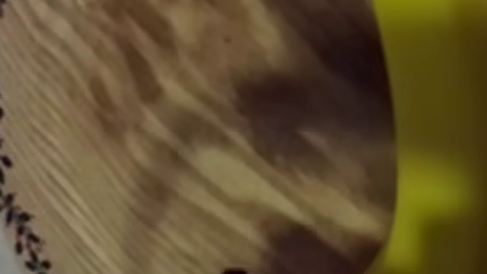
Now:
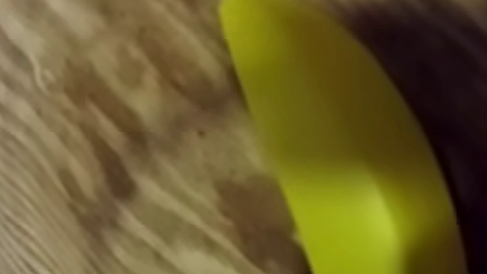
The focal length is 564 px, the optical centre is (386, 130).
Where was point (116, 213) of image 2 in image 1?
[141, 117]
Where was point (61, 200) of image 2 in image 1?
[89, 109]
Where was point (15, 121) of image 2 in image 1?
[52, 37]
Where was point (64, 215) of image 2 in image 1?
[90, 123]
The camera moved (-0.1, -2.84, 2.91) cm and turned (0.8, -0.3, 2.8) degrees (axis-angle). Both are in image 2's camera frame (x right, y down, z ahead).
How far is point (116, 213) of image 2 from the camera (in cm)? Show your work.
Match in image 1: (141, 117)
Lens distortion: too large to triangulate
Depth by eye ≈ 19.1 cm
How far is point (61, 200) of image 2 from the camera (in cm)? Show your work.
Match in image 1: (89, 109)
Lens distortion: too large to triangulate
Depth by eye ≈ 19.9 cm
